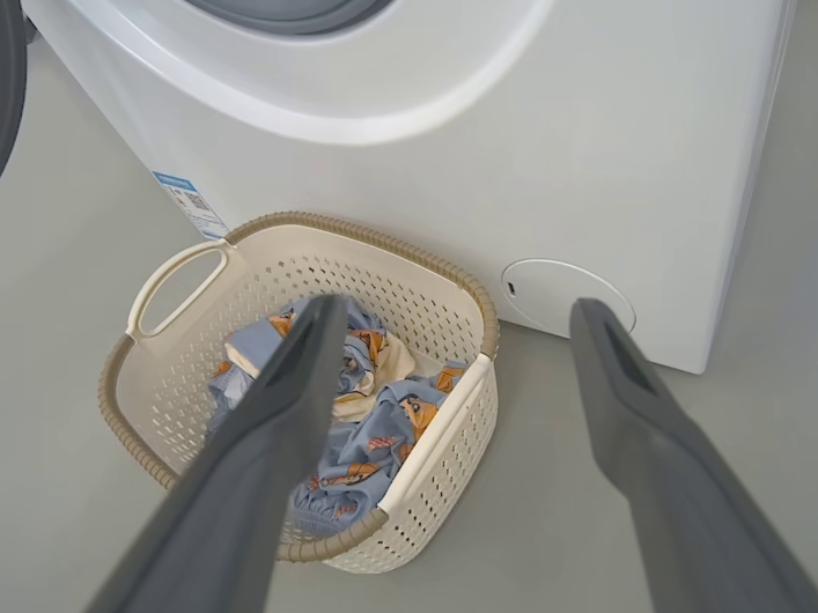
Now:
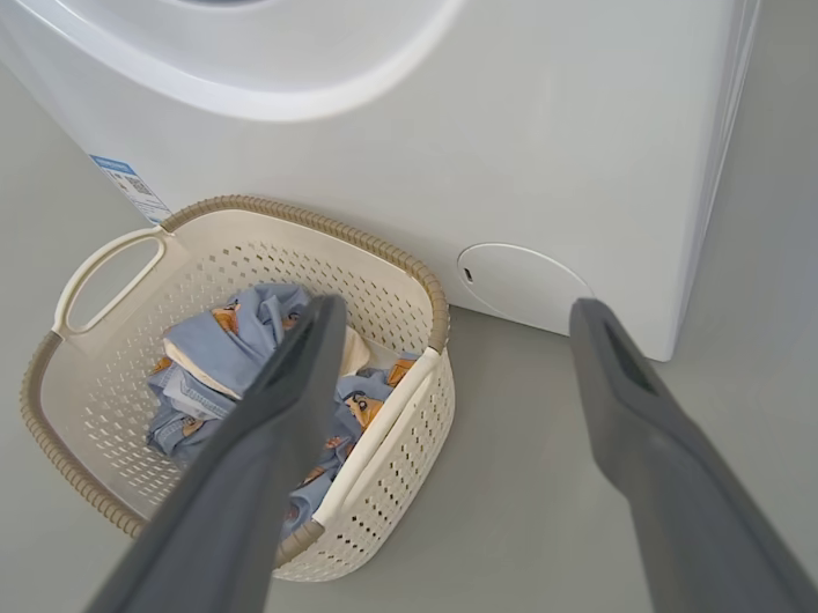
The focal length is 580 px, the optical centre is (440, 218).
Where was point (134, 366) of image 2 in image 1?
[195, 369]
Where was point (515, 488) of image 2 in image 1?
[555, 491]
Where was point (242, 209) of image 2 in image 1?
[299, 224]
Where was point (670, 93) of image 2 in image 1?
[711, 124]
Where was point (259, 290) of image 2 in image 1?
[314, 300]
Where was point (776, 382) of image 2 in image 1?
[806, 395]
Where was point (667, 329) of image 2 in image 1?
[702, 343]
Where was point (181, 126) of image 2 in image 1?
[247, 146]
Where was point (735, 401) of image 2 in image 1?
[766, 413]
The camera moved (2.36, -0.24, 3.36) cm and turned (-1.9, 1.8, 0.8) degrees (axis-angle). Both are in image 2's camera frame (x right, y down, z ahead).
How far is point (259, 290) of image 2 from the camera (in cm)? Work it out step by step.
Match in image 1: (314, 300)
Lens distortion: small
Corrected for the turn = (314, 300) rotated by (1.9, -1.8, -0.8) degrees = (296, 283)
Shift in x = 296 − 259 = 37 px
Pixels from centre = 296 − 440 = -144 px
Depth = (focal length × move right − pixels from centre × move ahead) / shift = (580 × 2.36 − (-144) × 3.36) / 37 = (1368.8 − (-483.84)) / 37 = 1852.64 / 37 = 50.1 cm
